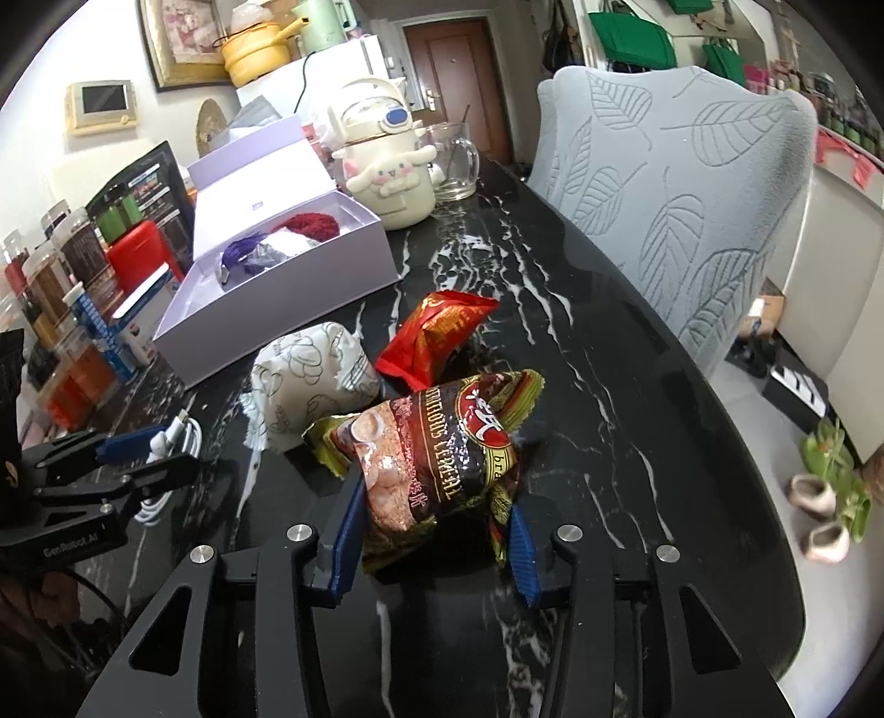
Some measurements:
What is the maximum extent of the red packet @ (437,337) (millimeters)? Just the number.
62
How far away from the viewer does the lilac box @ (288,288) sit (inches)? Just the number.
9.7
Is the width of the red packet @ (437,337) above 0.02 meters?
yes
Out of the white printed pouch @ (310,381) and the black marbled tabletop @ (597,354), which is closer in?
white printed pouch
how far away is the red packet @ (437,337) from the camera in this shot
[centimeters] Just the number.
17.7
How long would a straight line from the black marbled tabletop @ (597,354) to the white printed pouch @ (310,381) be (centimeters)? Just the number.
15.6
